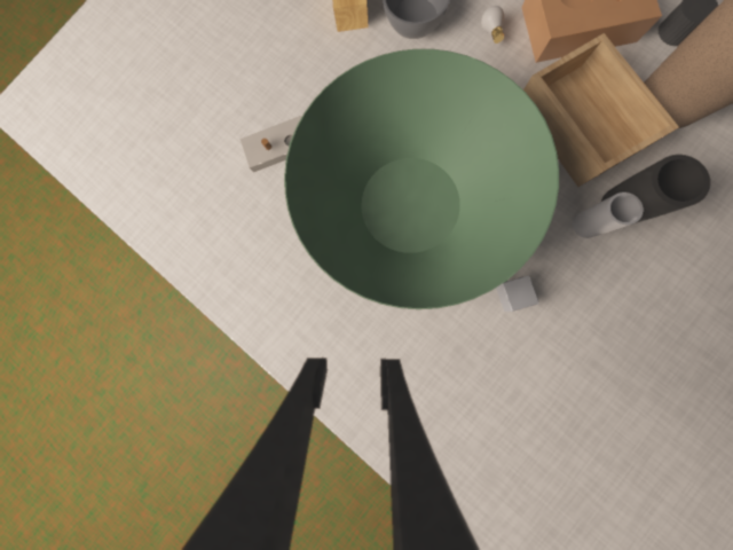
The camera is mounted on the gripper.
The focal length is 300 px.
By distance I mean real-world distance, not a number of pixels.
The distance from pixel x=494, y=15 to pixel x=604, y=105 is 163 millimetres.
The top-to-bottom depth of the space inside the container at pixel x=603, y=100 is 34 millimetres.
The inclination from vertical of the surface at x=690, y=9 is 90 deg.
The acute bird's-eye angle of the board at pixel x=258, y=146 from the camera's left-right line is 20 deg.
